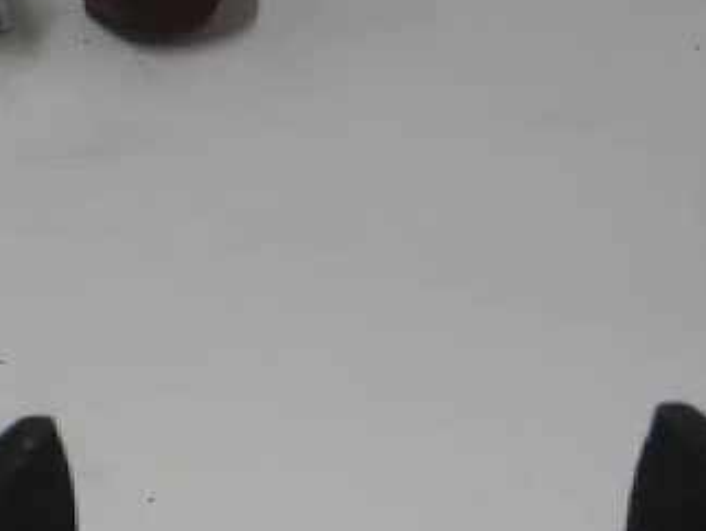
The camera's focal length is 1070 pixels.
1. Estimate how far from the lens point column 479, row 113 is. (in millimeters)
about 448mm
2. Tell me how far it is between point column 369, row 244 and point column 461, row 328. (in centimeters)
about 5cm
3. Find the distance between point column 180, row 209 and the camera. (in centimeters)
about 41cm
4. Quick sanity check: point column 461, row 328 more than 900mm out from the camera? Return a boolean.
false
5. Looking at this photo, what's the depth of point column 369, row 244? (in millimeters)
about 401mm
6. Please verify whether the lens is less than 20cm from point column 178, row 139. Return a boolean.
false
